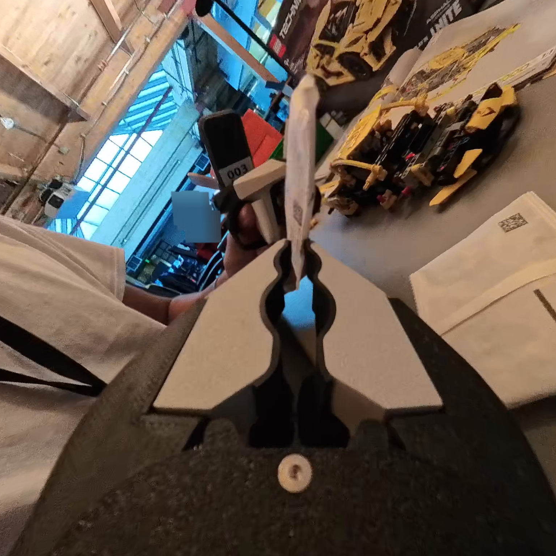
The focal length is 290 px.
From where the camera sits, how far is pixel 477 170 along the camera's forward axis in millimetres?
208

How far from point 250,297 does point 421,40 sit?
60.7 cm

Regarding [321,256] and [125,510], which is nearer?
[125,510]

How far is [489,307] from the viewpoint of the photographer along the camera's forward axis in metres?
0.137

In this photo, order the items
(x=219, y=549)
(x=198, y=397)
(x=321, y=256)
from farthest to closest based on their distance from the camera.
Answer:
(x=321, y=256), (x=198, y=397), (x=219, y=549)

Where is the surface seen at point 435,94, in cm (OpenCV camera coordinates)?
(19.8, -22.8, 33.9)

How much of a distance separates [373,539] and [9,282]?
347mm

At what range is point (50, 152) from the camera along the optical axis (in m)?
4.778

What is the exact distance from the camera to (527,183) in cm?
16.7

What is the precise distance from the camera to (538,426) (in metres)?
0.104

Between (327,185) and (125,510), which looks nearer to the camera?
(125,510)

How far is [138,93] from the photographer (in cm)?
501.6

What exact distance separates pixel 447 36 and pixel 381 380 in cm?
51.2

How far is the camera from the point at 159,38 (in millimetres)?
4819

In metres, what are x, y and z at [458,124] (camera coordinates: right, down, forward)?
(0.146, -0.124, 0.218)

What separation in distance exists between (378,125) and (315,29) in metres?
0.389

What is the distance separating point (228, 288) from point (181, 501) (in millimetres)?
62

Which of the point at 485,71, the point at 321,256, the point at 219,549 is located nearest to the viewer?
the point at 219,549

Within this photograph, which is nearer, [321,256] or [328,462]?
[328,462]

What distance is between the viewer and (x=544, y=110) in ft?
0.613

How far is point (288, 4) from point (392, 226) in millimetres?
577

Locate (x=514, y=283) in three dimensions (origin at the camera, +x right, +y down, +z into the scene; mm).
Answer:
(115, 2, 130)

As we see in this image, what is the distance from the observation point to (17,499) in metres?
0.185
